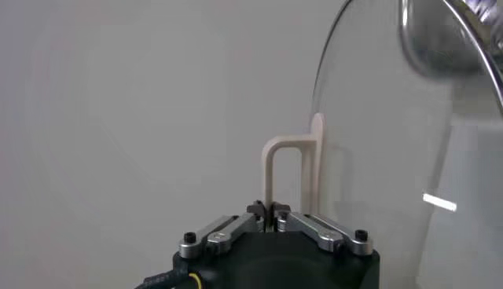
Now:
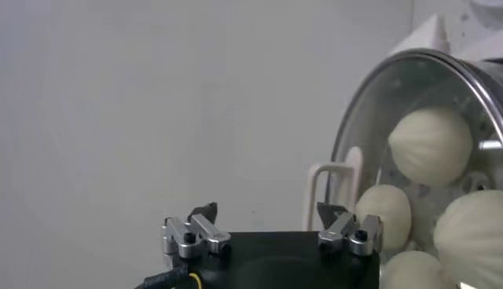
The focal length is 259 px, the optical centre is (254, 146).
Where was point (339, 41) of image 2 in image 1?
out of view
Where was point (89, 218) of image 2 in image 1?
[126, 53]
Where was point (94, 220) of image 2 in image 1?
[131, 55]
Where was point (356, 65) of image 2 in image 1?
out of view
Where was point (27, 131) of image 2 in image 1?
out of view
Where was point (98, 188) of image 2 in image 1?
[131, 20]
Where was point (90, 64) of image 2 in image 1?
out of view
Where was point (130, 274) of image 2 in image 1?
[173, 110]
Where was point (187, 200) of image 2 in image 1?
[226, 29]
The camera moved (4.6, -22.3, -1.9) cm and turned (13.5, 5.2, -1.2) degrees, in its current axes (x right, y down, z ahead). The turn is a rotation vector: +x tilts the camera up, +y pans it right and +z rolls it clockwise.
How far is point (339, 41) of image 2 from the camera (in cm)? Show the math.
In image 1: out of view, so can't triangulate
Depth by eye ≈ 60.3 cm
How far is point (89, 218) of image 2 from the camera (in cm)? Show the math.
In image 1: (126, 53)
Lens distortion: small
With the camera's turn undone = (126, 53) rotated by (-13.5, -5.2, 1.2) degrees = (105, 112)
Parallax in y = 112 - 218 = -106 px
Pixels from centre = 112 - 146 = -34 px
Depth = (focal length * move down - pixels from centre * move ahead) / parallax = (259 * (-22.3) - (-34) * (-1.9)) / (-106) = (-5775.7 - 64.6) / (-106) = -5840.3 / (-106) = 55.1 cm
